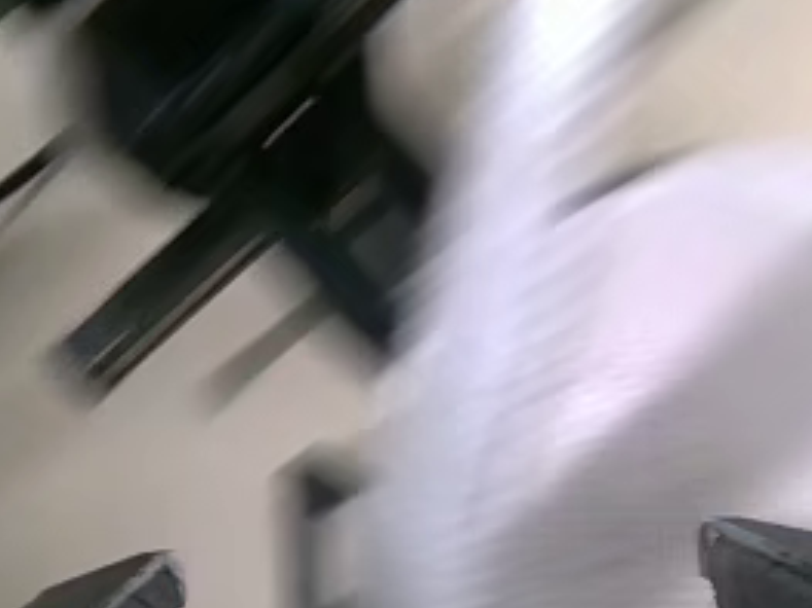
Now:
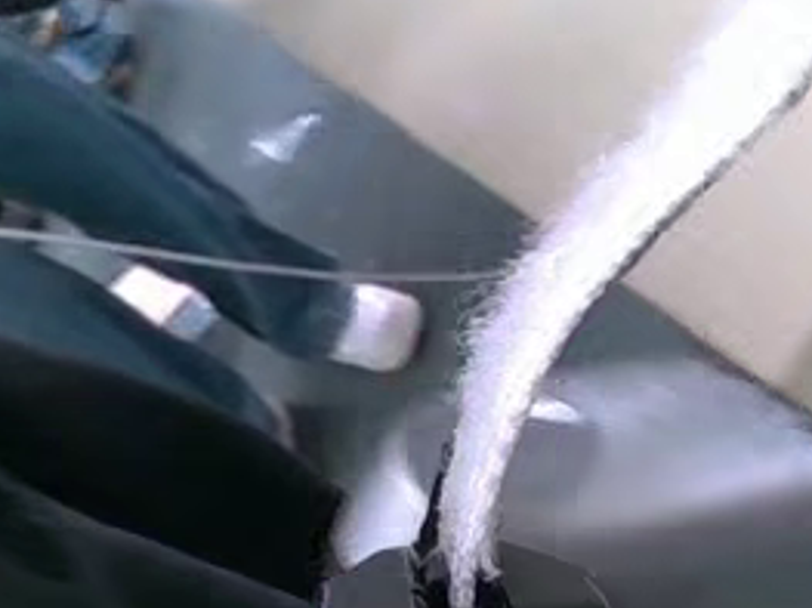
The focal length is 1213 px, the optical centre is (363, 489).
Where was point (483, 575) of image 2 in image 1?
on the gripper
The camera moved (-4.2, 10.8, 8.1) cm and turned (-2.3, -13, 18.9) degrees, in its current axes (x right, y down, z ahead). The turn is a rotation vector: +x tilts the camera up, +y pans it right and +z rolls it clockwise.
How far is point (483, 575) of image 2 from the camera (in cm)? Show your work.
Same point in image 1: it moves with the camera, so can't triangulate
Estimated depth: about 8.6 cm
